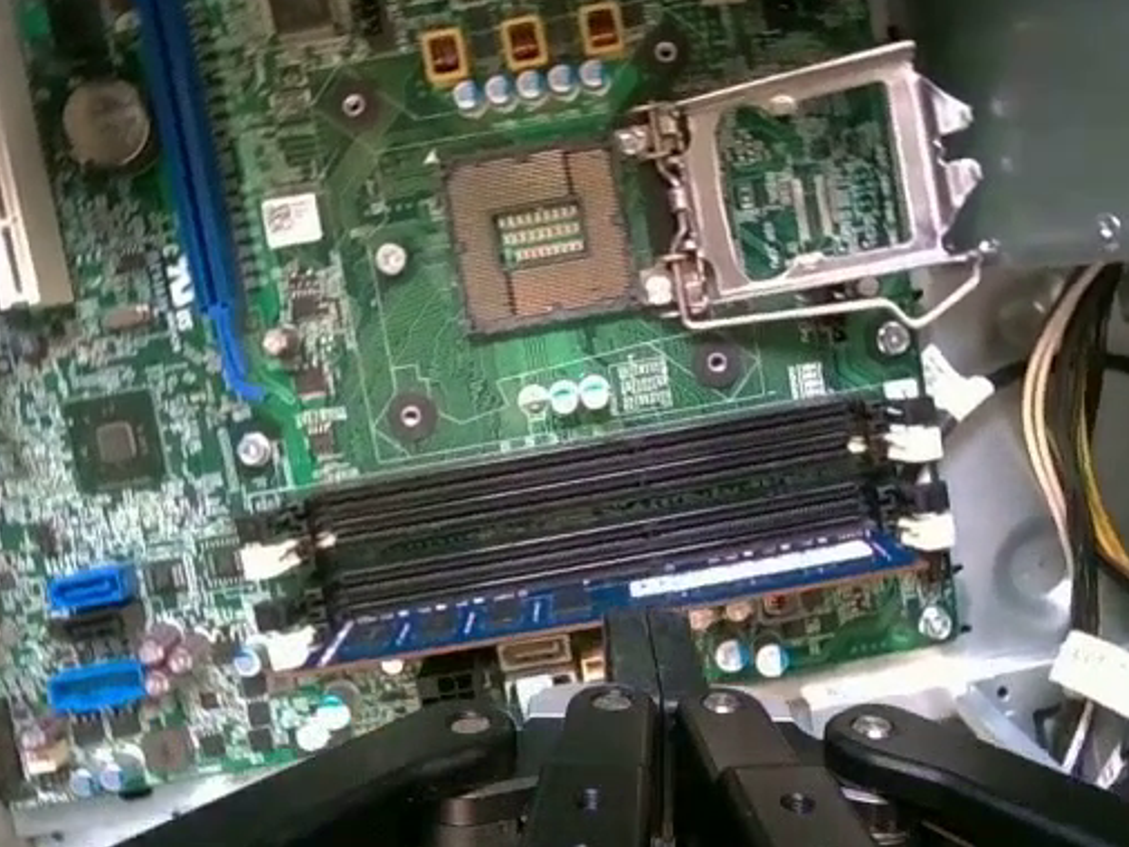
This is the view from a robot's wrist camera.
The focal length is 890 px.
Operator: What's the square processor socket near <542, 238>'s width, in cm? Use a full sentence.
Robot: Side to side, the width of the square processor socket near <542, 238> is about 4.0 cm.
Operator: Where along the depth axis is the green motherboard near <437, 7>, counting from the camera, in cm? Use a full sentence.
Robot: Relative to the camera, the green motherboard near <437, 7> sits at a depth of 20.8 cm.
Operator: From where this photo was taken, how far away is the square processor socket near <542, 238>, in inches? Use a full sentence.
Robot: The camera sees the square processor socket near <542, 238> at a depth of 8.3 in.
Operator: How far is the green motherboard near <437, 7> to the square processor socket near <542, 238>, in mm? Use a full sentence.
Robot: Going straight from the green motherboard near <437, 7> to the square processor socket near <542, 238> covers 60 mm.
